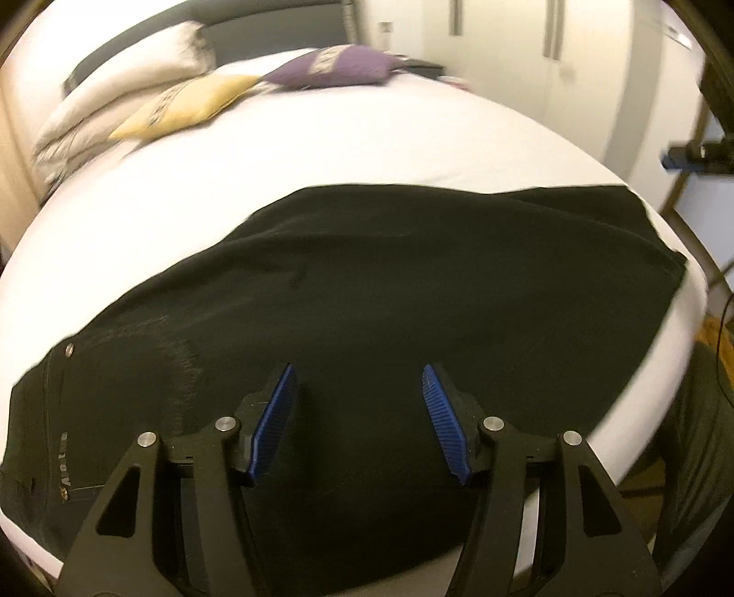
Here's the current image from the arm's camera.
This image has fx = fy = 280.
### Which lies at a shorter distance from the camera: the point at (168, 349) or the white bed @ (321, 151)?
The point at (168, 349)

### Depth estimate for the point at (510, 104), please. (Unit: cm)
132.3 centimetres

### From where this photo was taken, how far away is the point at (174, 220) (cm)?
32.7 centimetres

